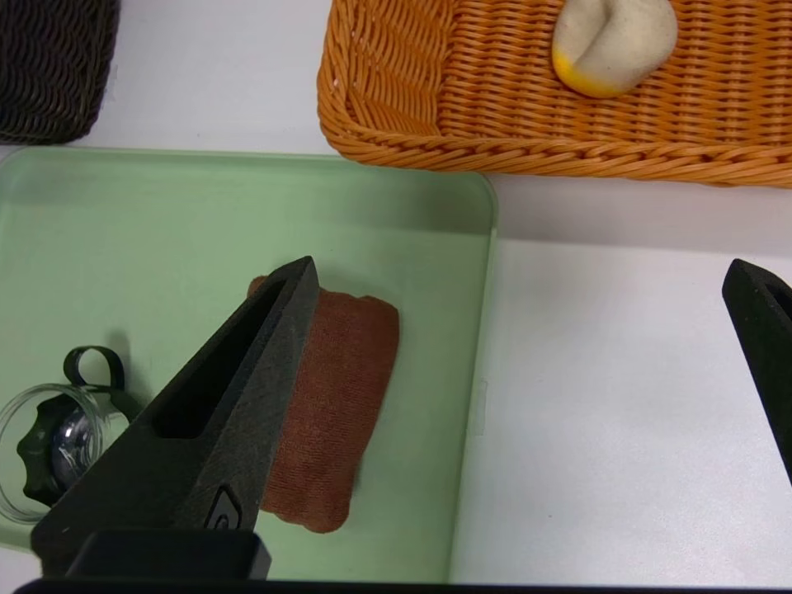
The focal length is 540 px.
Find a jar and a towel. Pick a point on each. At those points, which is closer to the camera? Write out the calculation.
Jar: at (46, 450), depth ~ 32.4 cm
Towel: at (337, 397), depth ~ 26.4 cm
Depths: 26.4 < 32.4
Answer: towel
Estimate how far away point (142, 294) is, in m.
0.361
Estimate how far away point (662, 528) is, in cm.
27.7
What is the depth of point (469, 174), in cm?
32.9
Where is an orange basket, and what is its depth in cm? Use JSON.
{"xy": [600, 153], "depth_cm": 22.5}
